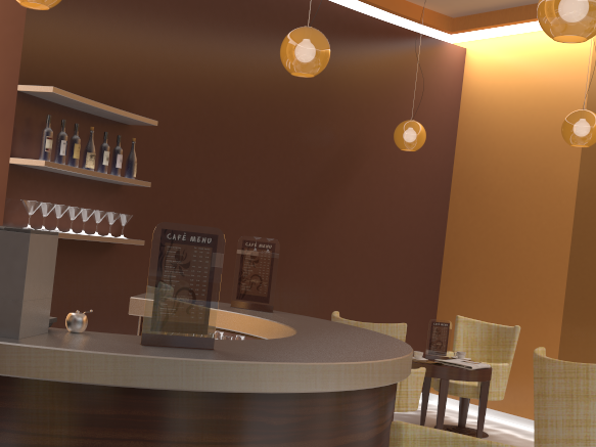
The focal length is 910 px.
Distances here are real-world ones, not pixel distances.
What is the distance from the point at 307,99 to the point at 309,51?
312 centimetres

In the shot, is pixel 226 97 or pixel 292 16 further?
pixel 292 16

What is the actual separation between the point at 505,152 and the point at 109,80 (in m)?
4.55

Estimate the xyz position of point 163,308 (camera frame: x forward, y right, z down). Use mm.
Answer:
(2992, -450, 283)

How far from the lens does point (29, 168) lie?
5607mm

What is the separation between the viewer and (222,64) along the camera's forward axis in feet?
24.7

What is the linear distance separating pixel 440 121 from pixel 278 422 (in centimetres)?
707

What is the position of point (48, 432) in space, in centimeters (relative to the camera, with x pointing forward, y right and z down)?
(269, -76, 63)

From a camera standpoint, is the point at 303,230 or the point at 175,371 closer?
the point at 175,371

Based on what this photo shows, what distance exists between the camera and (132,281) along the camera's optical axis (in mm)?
6789

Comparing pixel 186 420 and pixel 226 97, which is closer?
pixel 186 420

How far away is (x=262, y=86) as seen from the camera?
26.0 feet

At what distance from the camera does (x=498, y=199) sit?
9.36 m

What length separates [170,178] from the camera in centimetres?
708

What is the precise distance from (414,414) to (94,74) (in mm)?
4668

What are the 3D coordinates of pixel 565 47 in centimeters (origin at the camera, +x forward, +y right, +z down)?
(895, 256, -168)

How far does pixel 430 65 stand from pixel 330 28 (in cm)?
147

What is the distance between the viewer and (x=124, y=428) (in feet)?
9.01

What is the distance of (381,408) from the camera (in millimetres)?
3554

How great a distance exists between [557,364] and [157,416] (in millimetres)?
3405

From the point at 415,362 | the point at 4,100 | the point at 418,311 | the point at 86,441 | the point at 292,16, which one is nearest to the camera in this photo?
the point at 86,441

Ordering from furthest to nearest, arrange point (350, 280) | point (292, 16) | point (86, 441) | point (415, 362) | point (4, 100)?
1. point (350, 280)
2. point (292, 16)
3. point (415, 362)
4. point (4, 100)
5. point (86, 441)

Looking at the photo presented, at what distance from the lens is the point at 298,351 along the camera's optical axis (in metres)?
3.32
